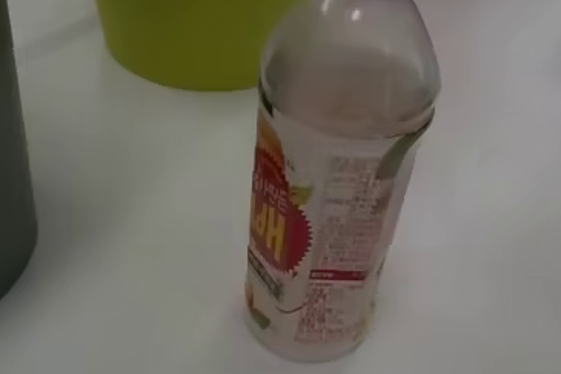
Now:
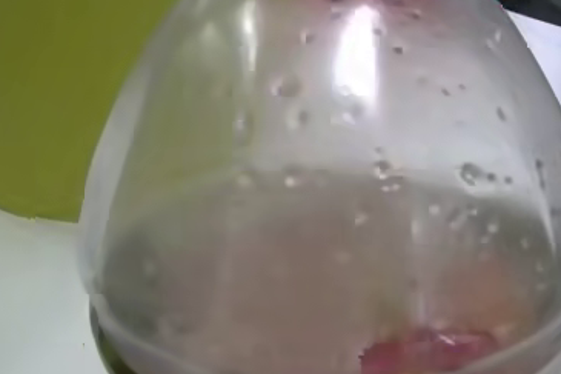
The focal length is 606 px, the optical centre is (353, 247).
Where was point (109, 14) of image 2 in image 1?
out of view
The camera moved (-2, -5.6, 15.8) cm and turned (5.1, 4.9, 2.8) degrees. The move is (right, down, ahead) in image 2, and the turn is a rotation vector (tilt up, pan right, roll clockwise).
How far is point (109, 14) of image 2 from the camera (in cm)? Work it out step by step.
Same point in image 1: out of view, so can't triangulate
Estimated depth ≈ 23.0 cm
